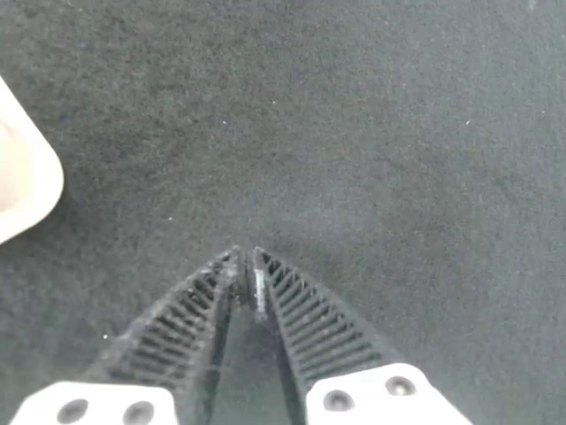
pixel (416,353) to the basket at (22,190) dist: 158 mm
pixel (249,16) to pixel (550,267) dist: 177 mm
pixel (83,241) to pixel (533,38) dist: 236 mm
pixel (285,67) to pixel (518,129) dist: 119 mm
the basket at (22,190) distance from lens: 134 mm
